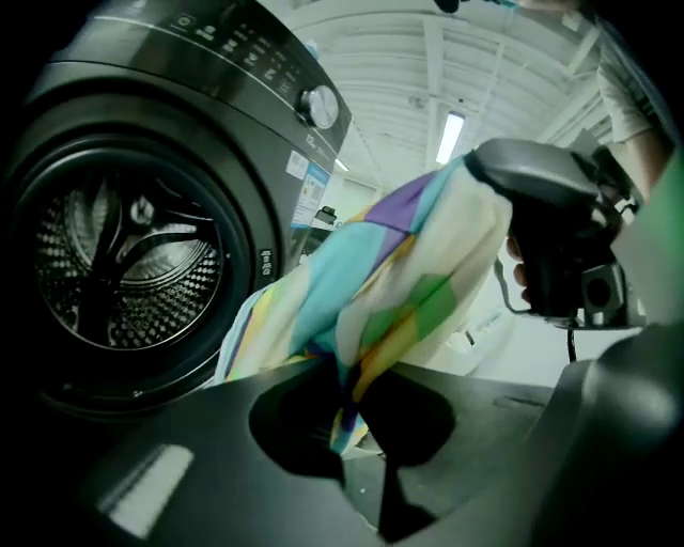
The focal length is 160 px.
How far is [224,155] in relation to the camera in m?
0.13

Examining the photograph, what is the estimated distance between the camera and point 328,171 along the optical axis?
26.8cm

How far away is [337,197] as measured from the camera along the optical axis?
5.55m

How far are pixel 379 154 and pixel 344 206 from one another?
2417mm

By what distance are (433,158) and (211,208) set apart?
328.5 centimetres

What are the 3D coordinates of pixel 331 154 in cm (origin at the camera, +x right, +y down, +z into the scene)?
(-2.2, -21.6, 25.1)

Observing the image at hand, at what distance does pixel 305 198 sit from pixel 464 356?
1.66 meters

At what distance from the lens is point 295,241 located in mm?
288

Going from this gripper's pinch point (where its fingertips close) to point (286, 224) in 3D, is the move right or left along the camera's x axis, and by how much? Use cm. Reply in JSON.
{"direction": "left", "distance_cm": 9.9}

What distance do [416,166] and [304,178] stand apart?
3941 millimetres

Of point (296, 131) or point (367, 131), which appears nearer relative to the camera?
point (296, 131)

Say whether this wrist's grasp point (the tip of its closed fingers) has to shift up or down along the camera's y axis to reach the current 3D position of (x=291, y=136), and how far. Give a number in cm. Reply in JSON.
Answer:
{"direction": "up", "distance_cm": 23.6}

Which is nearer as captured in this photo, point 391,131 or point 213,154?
point 213,154

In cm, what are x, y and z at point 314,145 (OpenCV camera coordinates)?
(-4.5, -19.8, 20.9)

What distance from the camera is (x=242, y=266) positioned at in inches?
9.02

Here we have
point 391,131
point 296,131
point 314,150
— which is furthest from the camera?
point 391,131

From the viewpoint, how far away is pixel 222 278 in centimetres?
27.3

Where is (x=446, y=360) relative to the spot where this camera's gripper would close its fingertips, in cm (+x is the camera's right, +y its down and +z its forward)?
(90.7, 72.9, 108.9)

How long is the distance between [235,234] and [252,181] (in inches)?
2.98

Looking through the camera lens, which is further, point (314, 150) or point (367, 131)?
point (367, 131)

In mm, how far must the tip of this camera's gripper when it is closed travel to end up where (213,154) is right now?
233

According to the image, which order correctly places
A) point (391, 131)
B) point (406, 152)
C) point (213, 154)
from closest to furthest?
point (213, 154)
point (391, 131)
point (406, 152)

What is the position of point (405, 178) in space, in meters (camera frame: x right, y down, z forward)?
(1.665, -2.571, 3.841)

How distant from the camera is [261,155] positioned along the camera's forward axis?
154mm

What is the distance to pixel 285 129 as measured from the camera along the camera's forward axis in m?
0.16

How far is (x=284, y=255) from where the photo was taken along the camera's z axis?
0.28 m

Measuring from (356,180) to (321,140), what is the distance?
20.249ft
